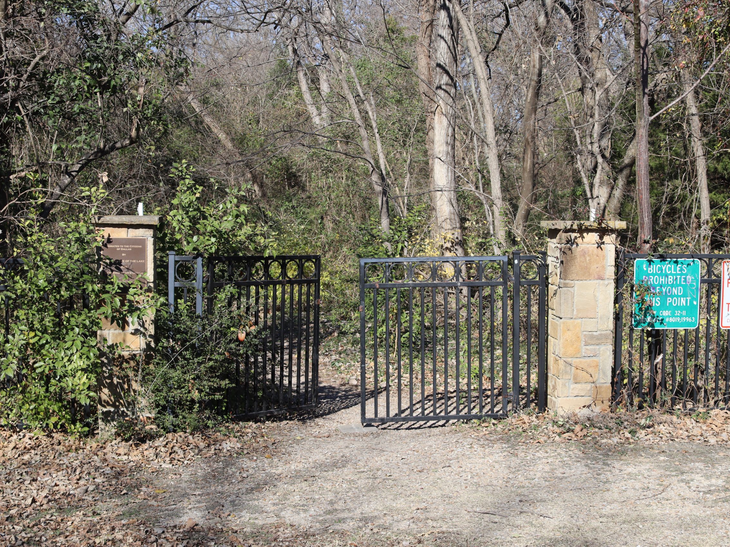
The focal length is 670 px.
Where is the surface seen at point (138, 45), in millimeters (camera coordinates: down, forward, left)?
(-2909, 8533, 2891)

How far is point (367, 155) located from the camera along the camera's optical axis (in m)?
13.3

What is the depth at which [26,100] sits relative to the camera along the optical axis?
8299 millimetres

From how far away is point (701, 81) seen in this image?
464 inches

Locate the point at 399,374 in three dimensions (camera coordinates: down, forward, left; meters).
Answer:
(0.94, 6.21, -0.32)

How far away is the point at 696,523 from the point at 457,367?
2682mm

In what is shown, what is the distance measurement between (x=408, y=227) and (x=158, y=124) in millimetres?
4705

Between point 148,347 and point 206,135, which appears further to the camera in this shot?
point 206,135

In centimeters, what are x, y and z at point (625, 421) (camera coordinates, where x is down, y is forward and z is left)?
(138, 624, -243)

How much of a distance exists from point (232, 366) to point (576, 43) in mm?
9958

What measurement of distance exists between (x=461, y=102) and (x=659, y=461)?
43.0ft

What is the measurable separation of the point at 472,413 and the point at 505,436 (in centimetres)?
73

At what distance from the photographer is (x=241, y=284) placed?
6.21 metres

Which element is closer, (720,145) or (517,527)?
(517,527)

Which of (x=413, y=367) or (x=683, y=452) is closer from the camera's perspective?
(x=683, y=452)

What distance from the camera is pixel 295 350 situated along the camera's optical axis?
1219cm

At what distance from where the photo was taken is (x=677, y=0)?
385 inches

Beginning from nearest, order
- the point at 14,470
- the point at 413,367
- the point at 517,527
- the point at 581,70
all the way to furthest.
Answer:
the point at 517,527 < the point at 14,470 < the point at 413,367 < the point at 581,70

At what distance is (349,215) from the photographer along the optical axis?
15766 millimetres

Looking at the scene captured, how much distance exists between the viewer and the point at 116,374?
5.78 metres

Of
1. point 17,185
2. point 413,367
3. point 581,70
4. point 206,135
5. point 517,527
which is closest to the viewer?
point 517,527

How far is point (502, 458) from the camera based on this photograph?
5554 millimetres

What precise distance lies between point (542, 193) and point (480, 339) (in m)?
13.8
